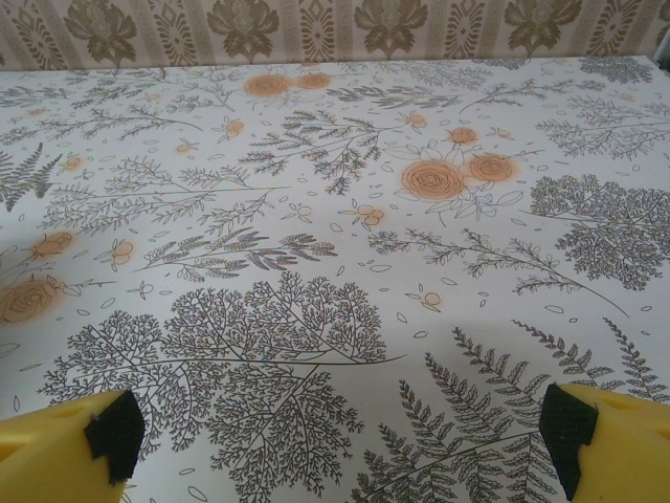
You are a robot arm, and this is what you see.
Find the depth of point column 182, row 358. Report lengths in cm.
18.9 centimetres
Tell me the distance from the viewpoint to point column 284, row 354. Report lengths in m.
0.189 metres
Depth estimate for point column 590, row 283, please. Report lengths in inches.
8.2 inches
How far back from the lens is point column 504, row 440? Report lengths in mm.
161 millimetres
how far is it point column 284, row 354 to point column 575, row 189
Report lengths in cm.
20.6 centimetres
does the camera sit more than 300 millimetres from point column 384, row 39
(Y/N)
Y
